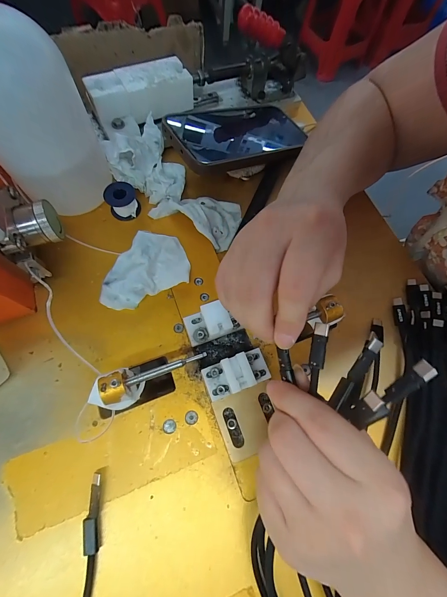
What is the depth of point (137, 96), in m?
0.258
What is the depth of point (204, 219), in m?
0.253
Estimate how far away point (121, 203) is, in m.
0.248
